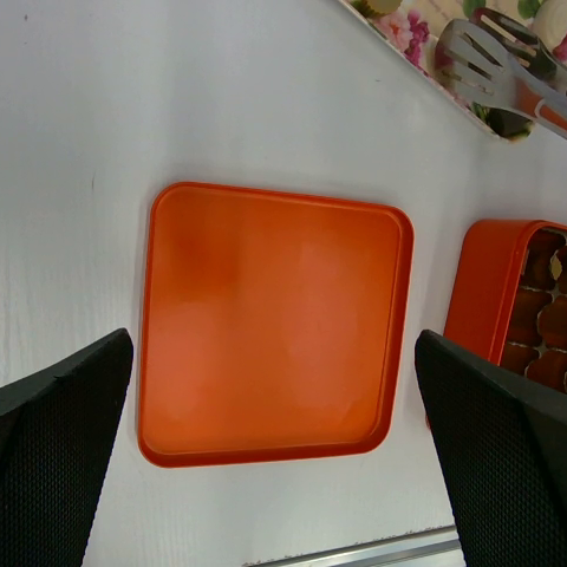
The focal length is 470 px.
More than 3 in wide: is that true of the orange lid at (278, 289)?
Yes.
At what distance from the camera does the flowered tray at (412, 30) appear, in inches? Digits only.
12.6
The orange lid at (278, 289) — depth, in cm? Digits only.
31.8
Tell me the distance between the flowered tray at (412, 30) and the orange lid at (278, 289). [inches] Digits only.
8.0
